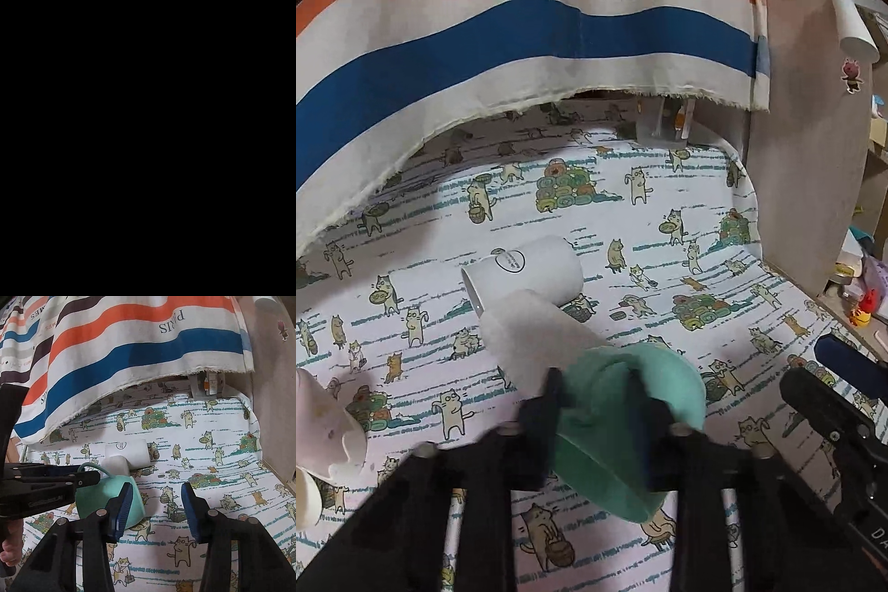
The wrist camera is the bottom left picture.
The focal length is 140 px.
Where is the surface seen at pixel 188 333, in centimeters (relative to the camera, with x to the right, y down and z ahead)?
(9.0, -26.5, 24.4)

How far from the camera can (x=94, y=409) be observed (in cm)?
50.8

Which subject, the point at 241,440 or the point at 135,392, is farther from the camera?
the point at 135,392

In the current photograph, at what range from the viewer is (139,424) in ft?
1.321

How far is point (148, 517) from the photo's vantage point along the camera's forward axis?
0.699 ft

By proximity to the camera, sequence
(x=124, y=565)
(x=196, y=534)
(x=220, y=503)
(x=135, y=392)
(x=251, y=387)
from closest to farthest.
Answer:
(x=196, y=534) → (x=124, y=565) → (x=220, y=503) → (x=251, y=387) → (x=135, y=392)

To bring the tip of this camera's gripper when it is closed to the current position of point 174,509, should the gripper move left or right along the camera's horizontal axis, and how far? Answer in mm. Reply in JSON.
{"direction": "right", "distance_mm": 36}

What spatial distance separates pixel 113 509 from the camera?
8.0 centimetres

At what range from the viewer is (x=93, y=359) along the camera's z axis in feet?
1.038

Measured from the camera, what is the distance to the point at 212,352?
0.817 ft

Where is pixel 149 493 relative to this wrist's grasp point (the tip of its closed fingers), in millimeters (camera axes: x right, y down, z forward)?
(-8, 59, 148)

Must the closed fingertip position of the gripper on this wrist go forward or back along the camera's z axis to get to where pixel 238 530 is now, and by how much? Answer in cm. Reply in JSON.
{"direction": "back", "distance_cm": 7.9}

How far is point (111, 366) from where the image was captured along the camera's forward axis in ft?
1.015

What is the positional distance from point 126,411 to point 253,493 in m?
0.384

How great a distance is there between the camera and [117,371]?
0.994 ft

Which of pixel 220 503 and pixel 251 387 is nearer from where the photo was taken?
pixel 220 503

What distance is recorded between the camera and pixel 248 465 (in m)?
0.294

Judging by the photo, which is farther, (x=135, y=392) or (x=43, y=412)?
(x=135, y=392)

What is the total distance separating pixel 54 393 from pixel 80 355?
0.395 ft

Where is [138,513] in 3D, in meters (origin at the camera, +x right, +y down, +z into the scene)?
(-0.014, 0.096, 0.176)

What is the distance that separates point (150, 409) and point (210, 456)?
212 mm

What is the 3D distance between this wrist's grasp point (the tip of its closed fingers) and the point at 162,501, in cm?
13.6

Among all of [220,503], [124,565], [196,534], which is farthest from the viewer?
[220,503]

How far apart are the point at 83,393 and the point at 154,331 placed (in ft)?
0.873

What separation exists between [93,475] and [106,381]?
27.9cm

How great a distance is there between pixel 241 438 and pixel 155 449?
0.869 ft

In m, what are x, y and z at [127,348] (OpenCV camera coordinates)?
(-0.051, -0.227, 0.274)
